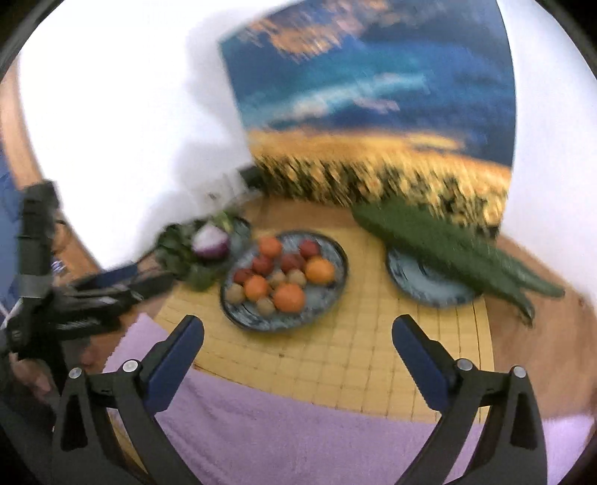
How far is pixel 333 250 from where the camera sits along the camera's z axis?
313mm

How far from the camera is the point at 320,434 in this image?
0.149 m

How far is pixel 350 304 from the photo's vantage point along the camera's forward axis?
0.258 metres

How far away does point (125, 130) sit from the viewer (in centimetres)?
33.0

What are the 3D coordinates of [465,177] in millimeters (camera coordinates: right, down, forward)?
(229, -101, 243)

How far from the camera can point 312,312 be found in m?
0.251

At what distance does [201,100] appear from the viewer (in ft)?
1.232

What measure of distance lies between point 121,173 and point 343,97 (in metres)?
0.469

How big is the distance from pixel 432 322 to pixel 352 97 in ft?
1.028

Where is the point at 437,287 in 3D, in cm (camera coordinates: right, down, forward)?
(16.4, 4.4, 23.4)

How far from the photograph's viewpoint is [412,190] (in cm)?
31.3

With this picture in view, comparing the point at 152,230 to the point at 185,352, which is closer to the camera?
the point at 185,352

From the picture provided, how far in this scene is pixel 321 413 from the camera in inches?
6.53

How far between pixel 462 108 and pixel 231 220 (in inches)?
16.61

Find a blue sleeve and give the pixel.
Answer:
(6, 231)

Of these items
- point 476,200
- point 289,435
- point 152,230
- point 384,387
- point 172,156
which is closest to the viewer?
point 289,435

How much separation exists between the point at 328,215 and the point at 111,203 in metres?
0.489

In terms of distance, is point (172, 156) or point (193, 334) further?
point (172, 156)
